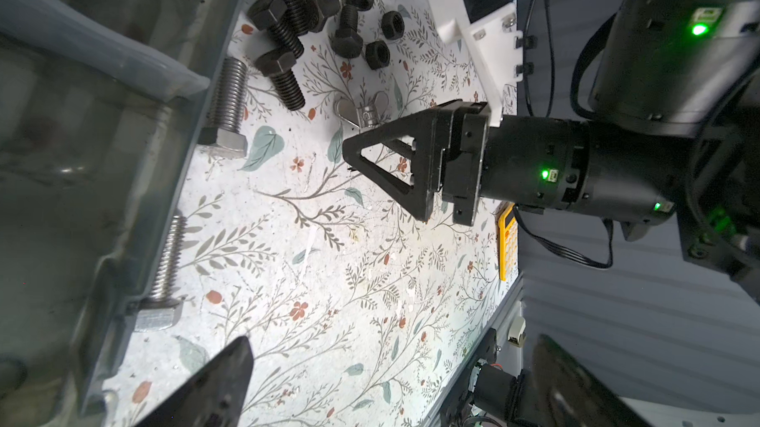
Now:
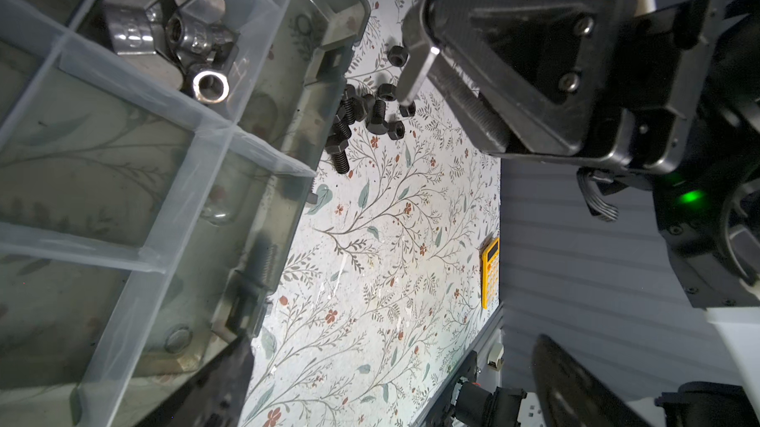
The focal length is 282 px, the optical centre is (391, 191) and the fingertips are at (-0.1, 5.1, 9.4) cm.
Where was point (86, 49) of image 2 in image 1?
out of view
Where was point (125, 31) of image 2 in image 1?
out of view
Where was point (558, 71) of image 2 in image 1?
out of view
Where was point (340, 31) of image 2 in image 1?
out of view
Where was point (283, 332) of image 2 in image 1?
[220, 340]
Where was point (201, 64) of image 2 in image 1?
out of view
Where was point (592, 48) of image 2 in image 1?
out of view
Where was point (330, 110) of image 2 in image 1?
out of view
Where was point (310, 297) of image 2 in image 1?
[261, 288]
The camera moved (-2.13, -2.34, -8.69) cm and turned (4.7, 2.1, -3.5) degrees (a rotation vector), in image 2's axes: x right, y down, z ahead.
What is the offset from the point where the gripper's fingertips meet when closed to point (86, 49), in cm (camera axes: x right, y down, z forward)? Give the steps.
Match in image 1: out of view, so can't triangulate
Depth: about 11.1 cm
Right of the camera: about -12.0 cm
Down from the camera: about -5.2 cm
Offset = (right, down, depth) - fingertips = (-12.0, -5.2, 11.1) - (-0.1, 5.1, 9.4) = (-11.9, -10.3, 1.7) cm
Is that point where the fingertips would close? no
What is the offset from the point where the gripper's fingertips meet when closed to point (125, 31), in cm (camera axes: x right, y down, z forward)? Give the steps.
Match in image 1: out of view, so can't triangulate
Depth: about 13.5 cm
Right of the camera: about -12.8 cm
Down from the camera: about -7.2 cm
Offset = (right, down, depth) - fingertips = (-12.8, -7.2, 13.5) - (-0.1, 5.1, 9.4) = (-12.7, -12.3, 4.1) cm
Is that point where the fingertips would close? no
